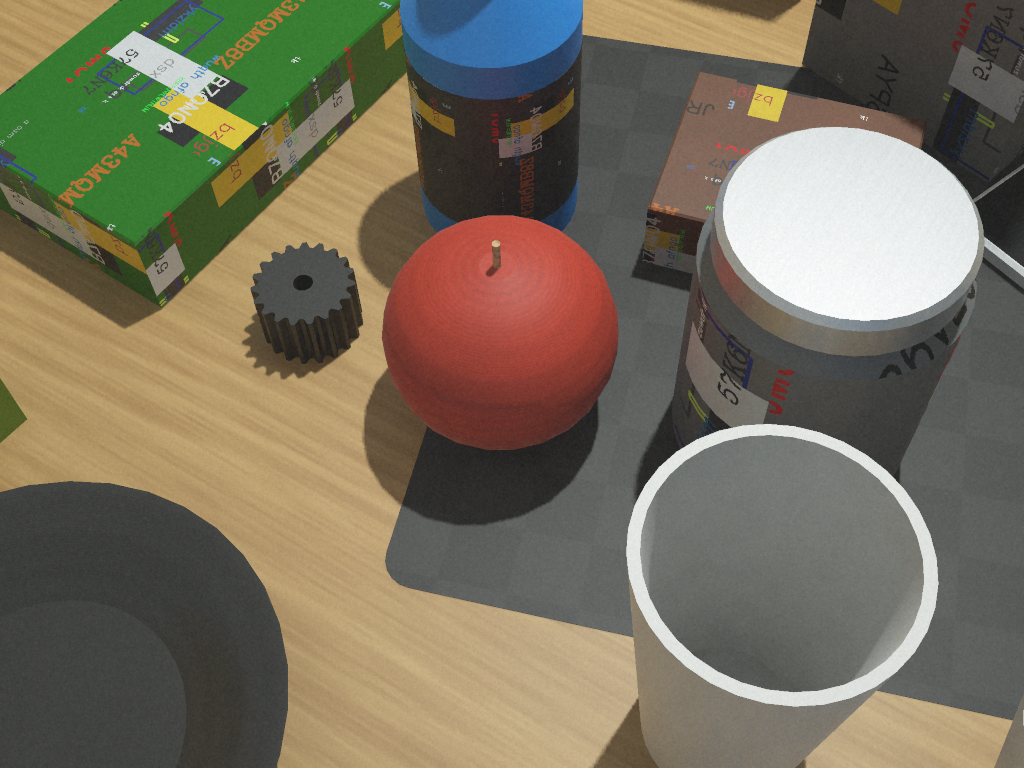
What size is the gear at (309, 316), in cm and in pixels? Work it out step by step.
Physical size ≈ 4.0 cm
Endpoints: (296, 249), (319, 362)
Size in the image = √((319 - 296)² + (362 - 249)²) = 115 px
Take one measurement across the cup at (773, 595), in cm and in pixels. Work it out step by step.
Physical size ≈ 6.6 cm
Endpoints: (631, 608), (937, 582)
Size in the image = √((937 - 631)² + (608 - 582)²) = 307 px
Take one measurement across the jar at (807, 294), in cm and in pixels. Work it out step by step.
Physical size ≈ 7.5 cm
Endpoints: (692, 276), (968, 320)
Size in the image = √((968 - 692)² + (320 - 276)²) = 279 px
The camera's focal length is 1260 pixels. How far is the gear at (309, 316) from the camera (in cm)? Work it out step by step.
Distance = focal length · physical size / size in the image = 1260 · 4.0 / 115 = 43.8 cm
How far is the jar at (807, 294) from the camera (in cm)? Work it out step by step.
Distance = focal length · physical size / size in the image = 1260 · 7.5 / 279 = 33.9 cm
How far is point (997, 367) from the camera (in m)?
0.435
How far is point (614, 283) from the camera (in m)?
0.459
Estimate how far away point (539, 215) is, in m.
0.454
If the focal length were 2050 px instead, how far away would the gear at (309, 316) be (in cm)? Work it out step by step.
Distance = focal length · physical size / size in the image = 2050 · 4.0 / 115 = 71.3 cm
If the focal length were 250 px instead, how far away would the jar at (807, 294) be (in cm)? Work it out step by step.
Distance = focal length · physical size / size in the image = 250 · 7.5 / 279 = 6.7 cm
